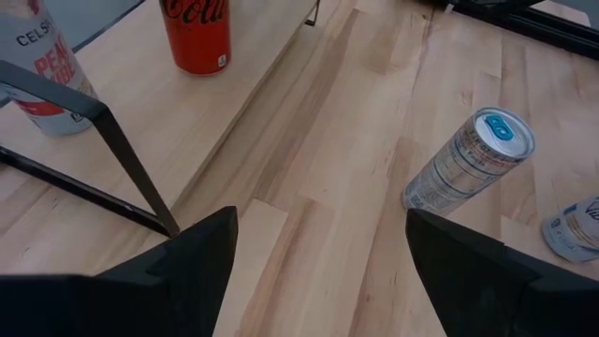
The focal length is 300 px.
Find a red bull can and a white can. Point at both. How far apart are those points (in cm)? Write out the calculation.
Red bull can: at (489, 145), depth ≈ 23.5 cm
White can: at (571, 228), depth ≈ 32.2 cm
Gap across the image ≈ 16.5 cm
Depth gap = 32.2 - 23.5 = 8.7 cm
Distance = √(gap across the image² + depth gap²) = √(16.5² + 8.7²) = 18.7 cm
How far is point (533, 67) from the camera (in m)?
0.543
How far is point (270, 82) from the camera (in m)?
0.422
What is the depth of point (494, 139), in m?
0.240
